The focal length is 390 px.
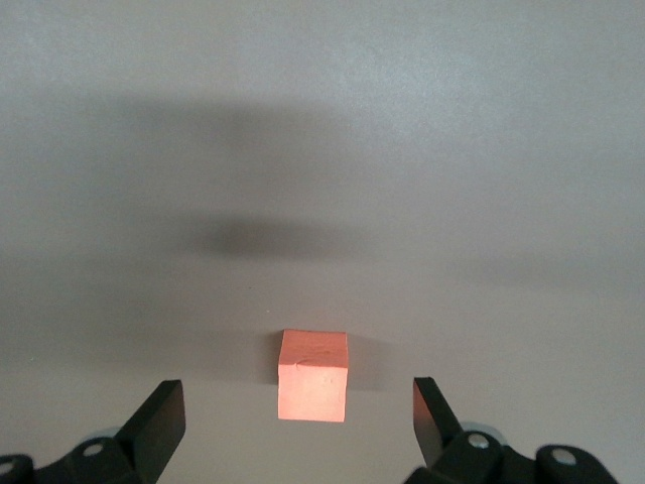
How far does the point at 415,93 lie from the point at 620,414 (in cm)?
41.1

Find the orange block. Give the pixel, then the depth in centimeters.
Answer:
[313,376], 34.2 centimeters

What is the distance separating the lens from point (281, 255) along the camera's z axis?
0.365 metres

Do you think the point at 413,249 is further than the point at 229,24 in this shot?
Yes

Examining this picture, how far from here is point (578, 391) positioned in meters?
0.413

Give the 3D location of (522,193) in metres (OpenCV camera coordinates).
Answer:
(0.174, -0.044, 0.341)

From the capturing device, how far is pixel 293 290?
1.238 ft

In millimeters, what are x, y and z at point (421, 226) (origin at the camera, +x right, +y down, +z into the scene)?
(87, -16, 353)

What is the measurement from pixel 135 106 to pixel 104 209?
9.8 centimetres

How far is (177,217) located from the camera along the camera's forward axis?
353 mm

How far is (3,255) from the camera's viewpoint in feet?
1.207

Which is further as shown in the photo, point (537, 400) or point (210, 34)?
point (537, 400)

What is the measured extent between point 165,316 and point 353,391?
210 mm

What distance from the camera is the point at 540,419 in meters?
0.426

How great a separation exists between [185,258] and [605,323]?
0.415m

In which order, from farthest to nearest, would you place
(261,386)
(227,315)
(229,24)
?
(261,386) > (227,315) > (229,24)

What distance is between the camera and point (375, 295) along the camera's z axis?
0.378 meters

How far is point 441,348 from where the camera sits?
0.397 m
